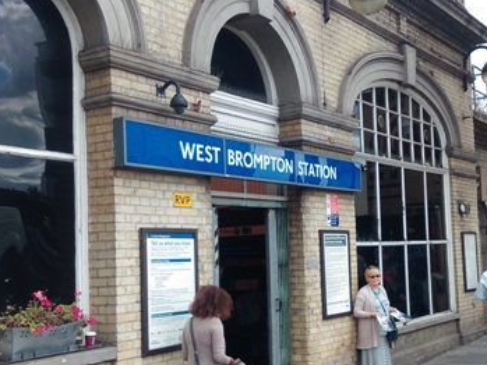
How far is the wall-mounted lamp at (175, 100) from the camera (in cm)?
633.2
